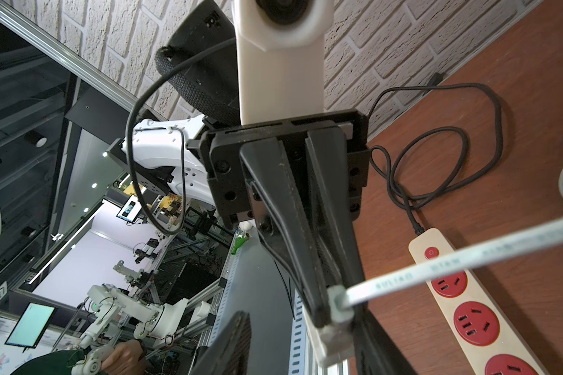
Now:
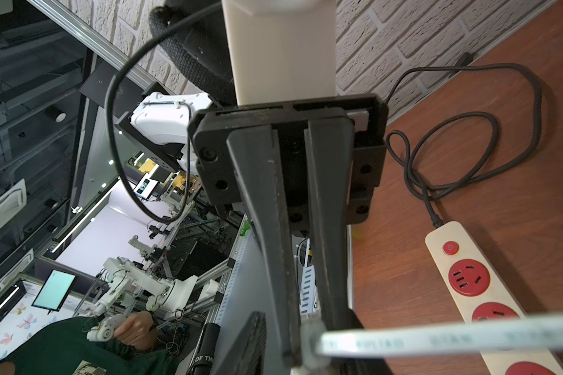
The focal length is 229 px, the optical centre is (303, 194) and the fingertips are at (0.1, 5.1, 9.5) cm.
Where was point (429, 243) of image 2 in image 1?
[413, 250]
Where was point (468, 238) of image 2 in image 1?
[447, 244]
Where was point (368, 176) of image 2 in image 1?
[357, 178]
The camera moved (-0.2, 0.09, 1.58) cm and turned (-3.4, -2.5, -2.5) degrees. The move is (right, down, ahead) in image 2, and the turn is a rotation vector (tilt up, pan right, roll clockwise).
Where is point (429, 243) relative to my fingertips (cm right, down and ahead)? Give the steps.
Match in image 1: (413, 250)
Lens distortion: small
Without the rotation = (413, 250) rotated by (3.4, 2.5, 2.5) degrees = (422, 242)
Shift in x = 422 - 429 = -7 px, too small to triangulate
Depth by eye ~ 28.8 cm
Right of the camera ~ 16.0 cm
Down from the camera ~ 5.8 cm
From the fingertips = (right, down, depth) - fingertips = (16.0, 5.8, 28.8) - (0.1, 5.1, 9.5) = (15.9, 0.7, 19.3) cm
Is that point where the fingertips would close? no
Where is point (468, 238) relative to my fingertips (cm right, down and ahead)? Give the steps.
Match in image 1: (447, 244)
Lens distortion: small
Without the rotation = (447, 244) rotated by (3.4, 2.5, 2.5) degrees = (457, 238)
Shift in x = 457 - 468 = -11 px
Pixels from centre = 457 - 303 = 154 px
Depth = (focal length * move right - pixels from centre * move ahead) / shift = (229 * (-0.2) - 154 * 1.58) / (-11) = (-45.8 - 243.32) / (-11) = -289.12 / (-11) = 26.3 cm
Right of the camera ~ 19.2 cm
Down from the camera ~ 4.8 cm
From the fingertips = (right, down, depth) - fingertips = (19.2, 4.8, 26.3) - (0.1, 5.1, 9.5) = (19.1, -0.3, 16.8) cm
Is that point where the fingertips would close? no
